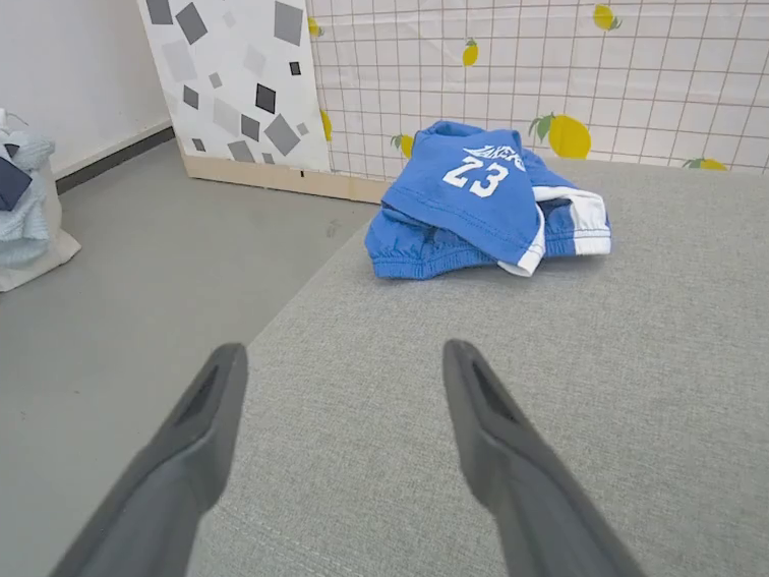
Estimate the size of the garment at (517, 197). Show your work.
Real size ≈ 16.1 cm
Endpoints: (381, 201), (596, 195)
Size in pixels = √((596 - 381)² + (201 - 195)²) = 215 px
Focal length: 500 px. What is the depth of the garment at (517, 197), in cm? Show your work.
Distance = focal length · real size / size in pixels = 500 · 16.1 / 215 = 37.4 cm
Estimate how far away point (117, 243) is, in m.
1.366
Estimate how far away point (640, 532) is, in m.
0.230
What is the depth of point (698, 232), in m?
0.378
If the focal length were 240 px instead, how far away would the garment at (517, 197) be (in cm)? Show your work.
Distance = focal length · real size / size in pixels = 240 · 16.1 / 215 = 18.0 cm
